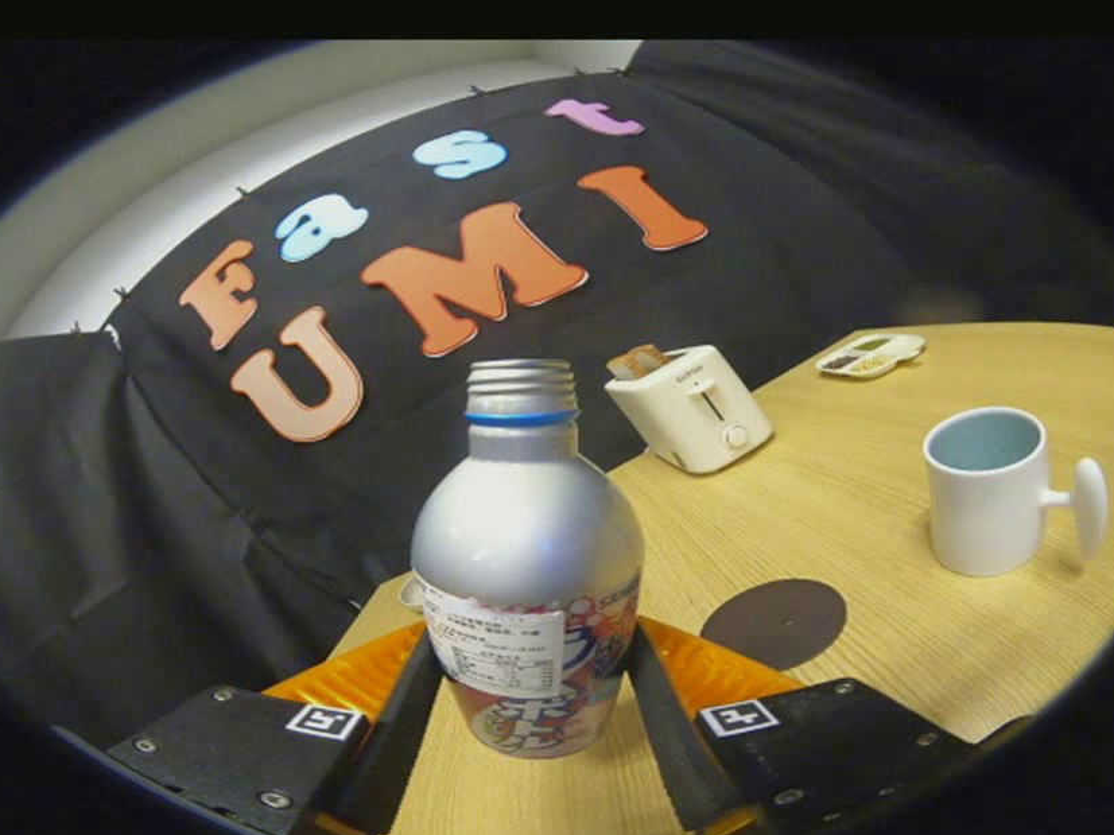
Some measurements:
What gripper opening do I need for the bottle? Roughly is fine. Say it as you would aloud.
Six centimetres

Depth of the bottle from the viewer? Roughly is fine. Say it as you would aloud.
Nine centimetres

